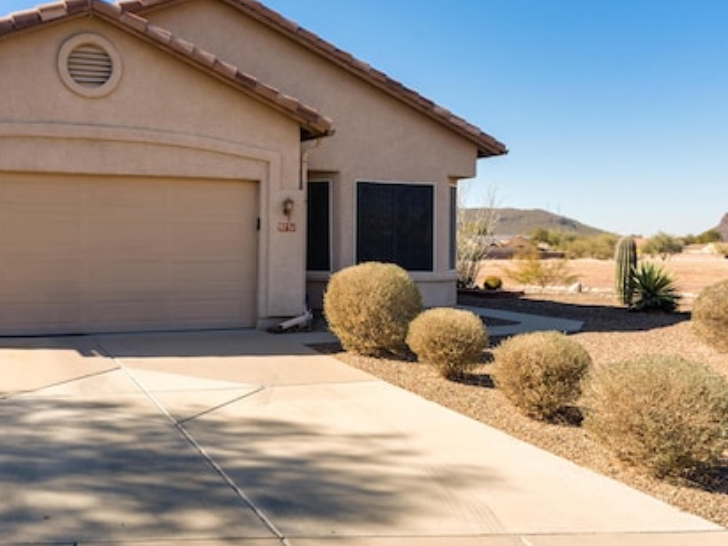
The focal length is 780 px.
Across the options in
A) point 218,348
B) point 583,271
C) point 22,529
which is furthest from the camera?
point 583,271

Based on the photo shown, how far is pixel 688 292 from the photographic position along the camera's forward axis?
2514 centimetres

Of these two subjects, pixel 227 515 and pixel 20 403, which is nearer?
pixel 227 515

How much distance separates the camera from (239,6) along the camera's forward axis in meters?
14.7

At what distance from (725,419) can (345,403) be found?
11.5 feet

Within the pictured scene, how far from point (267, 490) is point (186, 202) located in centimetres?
757

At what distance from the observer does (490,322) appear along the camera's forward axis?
49.2 ft

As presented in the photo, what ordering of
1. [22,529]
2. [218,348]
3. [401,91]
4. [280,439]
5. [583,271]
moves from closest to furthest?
[22,529] < [280,439] < [218,348] < [401,91] < [583,271]

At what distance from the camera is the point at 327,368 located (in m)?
9.99

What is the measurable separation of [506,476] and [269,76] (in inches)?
428

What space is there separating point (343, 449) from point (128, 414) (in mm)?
2111

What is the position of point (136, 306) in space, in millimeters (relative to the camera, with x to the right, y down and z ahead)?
(-3516, 522, 11931)

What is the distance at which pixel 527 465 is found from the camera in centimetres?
636

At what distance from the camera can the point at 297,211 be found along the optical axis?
12878mm

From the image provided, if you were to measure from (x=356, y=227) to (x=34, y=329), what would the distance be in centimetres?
641

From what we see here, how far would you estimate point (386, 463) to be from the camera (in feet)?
20.3

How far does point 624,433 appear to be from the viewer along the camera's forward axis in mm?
6223

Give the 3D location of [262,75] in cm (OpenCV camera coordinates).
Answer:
(-198, -386, 1500)

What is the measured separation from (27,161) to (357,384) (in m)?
5.79

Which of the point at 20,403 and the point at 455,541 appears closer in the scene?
the point at 455,541

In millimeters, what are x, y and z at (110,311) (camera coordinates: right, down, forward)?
(-3877, 598, 11756)

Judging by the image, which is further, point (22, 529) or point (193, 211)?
point (193, 211)

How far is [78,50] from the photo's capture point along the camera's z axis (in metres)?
11.0
